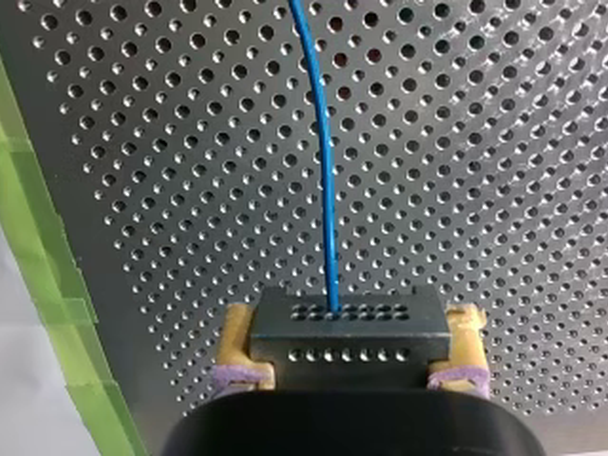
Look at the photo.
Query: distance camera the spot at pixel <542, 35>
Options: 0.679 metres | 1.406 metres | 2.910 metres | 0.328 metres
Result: 0.328 metres
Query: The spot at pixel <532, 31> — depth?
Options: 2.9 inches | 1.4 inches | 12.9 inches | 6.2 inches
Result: 12.9 inches
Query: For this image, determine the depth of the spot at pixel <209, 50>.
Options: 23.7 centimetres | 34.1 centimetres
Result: 34.1 centimetres
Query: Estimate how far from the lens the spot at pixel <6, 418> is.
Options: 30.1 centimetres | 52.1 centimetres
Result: 52.1 centimetres
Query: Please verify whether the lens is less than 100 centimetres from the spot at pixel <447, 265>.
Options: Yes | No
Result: Yes
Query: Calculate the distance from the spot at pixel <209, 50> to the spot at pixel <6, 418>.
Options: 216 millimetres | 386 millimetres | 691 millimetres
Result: 386 millimetres
